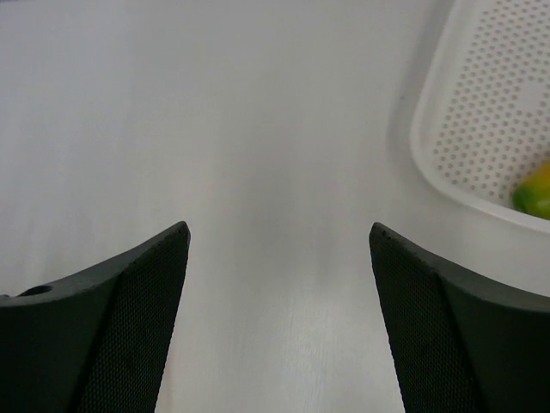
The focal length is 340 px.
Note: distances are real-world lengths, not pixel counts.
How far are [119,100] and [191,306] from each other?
357 mm

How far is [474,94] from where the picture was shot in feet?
1.421

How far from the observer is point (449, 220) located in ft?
1.325

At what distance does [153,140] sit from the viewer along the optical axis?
0.522m

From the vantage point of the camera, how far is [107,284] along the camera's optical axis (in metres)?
0.078

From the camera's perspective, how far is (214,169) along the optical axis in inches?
19.40

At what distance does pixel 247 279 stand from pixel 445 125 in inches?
13.21

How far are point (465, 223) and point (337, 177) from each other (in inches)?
6.65

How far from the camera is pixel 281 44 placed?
1.692ft

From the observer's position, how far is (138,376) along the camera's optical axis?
0.093 m

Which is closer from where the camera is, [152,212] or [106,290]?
[106,290]

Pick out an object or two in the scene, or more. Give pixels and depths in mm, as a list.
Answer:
- yellow fruit (534, 192): 353 mm
- basket (481, 103): 427 mm

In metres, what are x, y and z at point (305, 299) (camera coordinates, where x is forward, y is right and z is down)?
(0.426, 0.043, 0.127)

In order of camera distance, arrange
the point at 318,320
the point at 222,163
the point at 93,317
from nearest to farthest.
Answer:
the point at 93,317 → the point at 318,320 → the point at 222,163

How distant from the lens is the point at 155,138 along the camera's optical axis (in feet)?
1.713

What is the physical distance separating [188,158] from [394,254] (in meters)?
0.436

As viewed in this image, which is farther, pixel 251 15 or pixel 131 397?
pixel 251 15

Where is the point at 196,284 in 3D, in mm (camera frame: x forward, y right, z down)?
(460, -105, 116)
